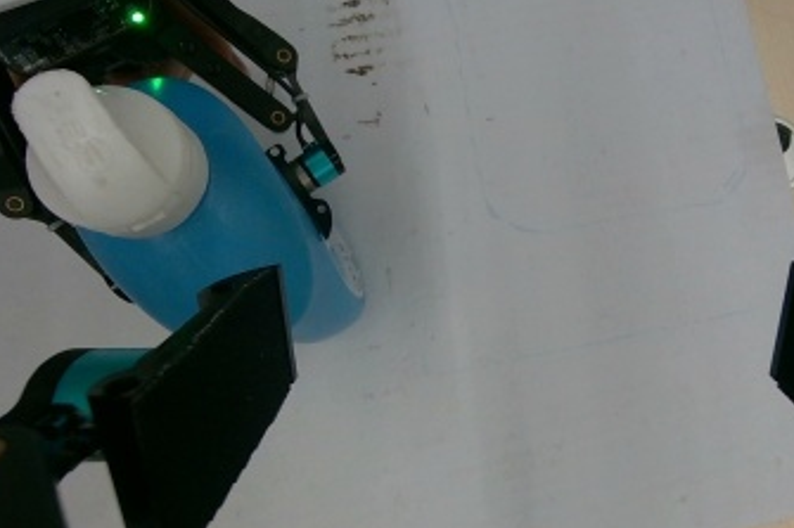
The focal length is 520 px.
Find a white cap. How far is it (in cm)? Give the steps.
Pixel: (114, 155)
Edges: (85, 225), (125, 89)
Size in the image = √((125 − 85)² + (225 − 89)²) = 142 px
Actual size ≈ 3.1 cm
Distance = focal length × actual size / size in the image = 520 × 3.1 / 142 = 11.4 cm
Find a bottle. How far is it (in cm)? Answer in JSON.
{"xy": [150, 171], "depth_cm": 11.1}
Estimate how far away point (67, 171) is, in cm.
10.4
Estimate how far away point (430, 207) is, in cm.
31.3
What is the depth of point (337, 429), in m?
0.290
